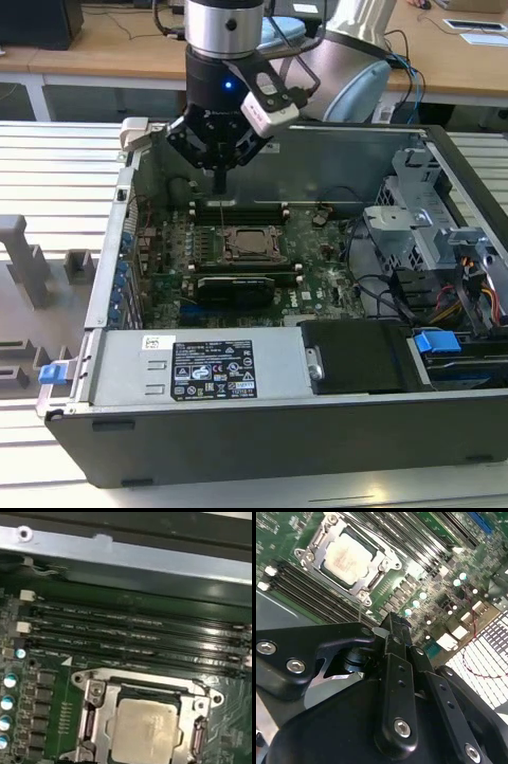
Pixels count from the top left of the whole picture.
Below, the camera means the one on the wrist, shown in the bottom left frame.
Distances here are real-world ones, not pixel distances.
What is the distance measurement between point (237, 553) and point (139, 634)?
0.494 ft

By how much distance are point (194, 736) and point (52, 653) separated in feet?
0.355

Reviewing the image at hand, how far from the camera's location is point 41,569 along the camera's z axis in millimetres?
230

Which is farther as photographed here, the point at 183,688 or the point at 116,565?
the point at 183,688

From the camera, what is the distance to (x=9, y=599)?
25.2 centimetres

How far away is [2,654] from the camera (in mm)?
252

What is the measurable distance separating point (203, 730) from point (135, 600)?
96mm

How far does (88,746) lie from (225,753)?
0.094 metres

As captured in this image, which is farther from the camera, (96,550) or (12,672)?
(12,672)

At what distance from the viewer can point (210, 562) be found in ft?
0.390

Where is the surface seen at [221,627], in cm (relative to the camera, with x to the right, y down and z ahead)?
(6.2, -0.7, 27.6)

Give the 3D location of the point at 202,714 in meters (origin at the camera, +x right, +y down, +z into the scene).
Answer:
(0.049, 0.050, 0.273)

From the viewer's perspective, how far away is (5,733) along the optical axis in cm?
25.5

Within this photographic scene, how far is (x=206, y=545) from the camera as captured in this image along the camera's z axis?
118 millimetres

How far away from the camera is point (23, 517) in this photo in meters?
0.109

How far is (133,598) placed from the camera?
0.266 metres

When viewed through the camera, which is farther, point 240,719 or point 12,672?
point 240,719

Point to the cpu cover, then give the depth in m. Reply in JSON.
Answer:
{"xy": [149, 684], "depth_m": 0.268}
